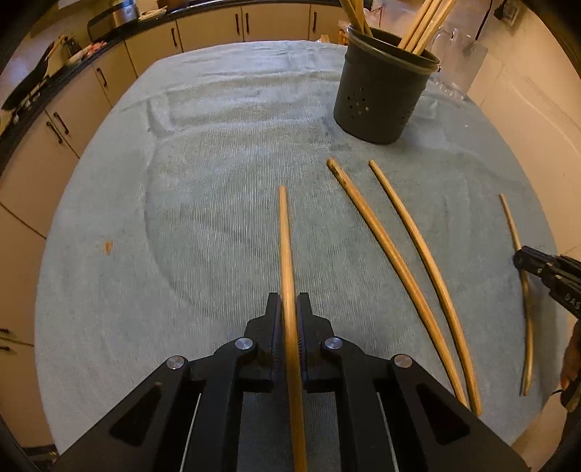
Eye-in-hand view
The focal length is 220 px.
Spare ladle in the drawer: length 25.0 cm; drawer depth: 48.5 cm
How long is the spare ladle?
25.0 cm
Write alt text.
Black robot grippers reach over a cloth-covered table with thin wooden sticks and a dark cup in a kitchen.
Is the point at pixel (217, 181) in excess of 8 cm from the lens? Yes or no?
Yes.
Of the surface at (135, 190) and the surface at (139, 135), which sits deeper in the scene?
The surface at (139, 135).
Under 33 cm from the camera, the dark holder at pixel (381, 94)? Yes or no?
Yes.
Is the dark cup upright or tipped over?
Upright
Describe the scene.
A table covered in a blue-grey cloth has several thin wooden sticks lying on it and a dark cup holding more sticks. Black grippers reach in from the bottom and the right. Pale kitchen cabinets with a dark countertop stand behind the table.
